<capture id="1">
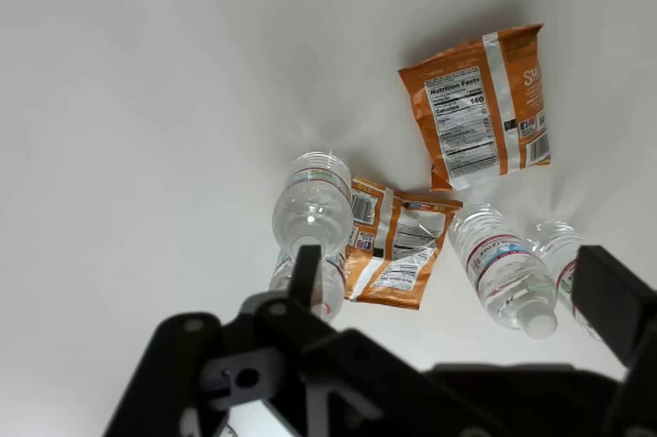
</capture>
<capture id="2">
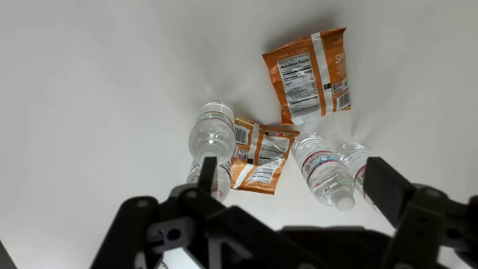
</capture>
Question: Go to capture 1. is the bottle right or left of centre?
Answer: Right

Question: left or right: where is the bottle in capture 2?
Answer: Right

